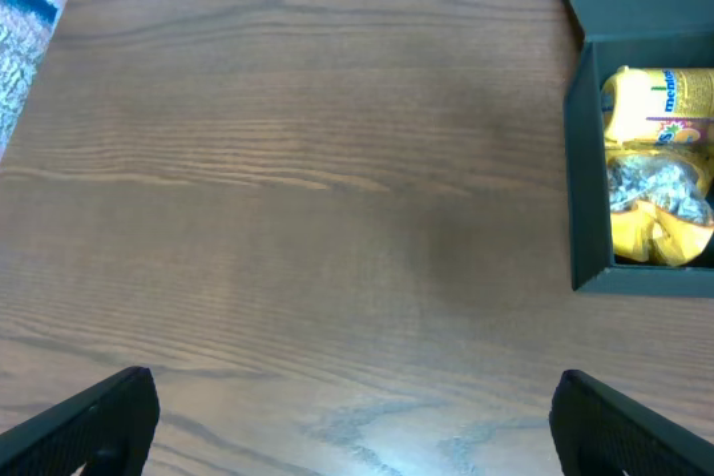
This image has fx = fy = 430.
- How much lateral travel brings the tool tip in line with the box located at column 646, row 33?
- Laterally, the box located at column 646, row 33 lies away from the gripper tips by 22.0 centimetres to the right.
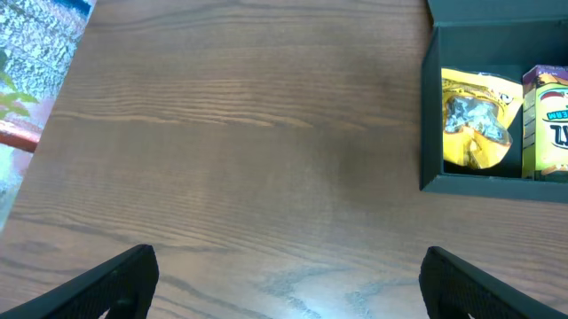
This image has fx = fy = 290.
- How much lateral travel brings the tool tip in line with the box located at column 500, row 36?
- Laterally, the box located at column 500, row 36 lies away from the gripper tips by 24.6 centimetres to the right.
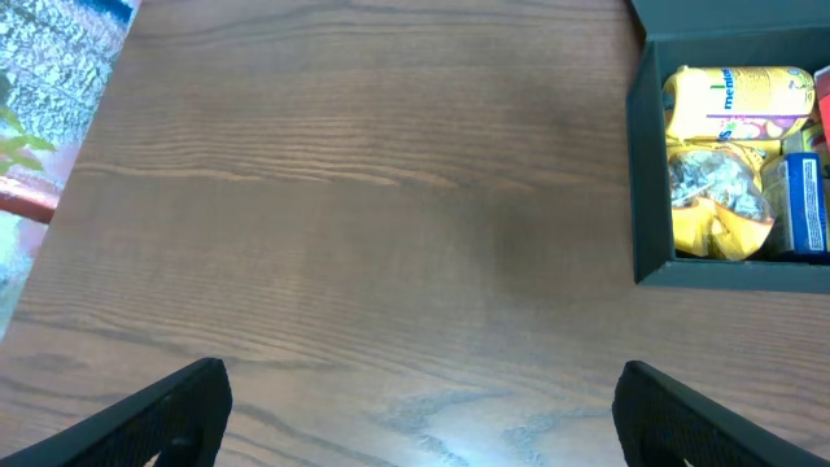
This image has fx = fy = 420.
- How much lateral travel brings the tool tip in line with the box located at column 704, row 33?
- Laterally, the box located at column 704, row 33 lies away from the gripper tips by 21.7 centimetres to the right.
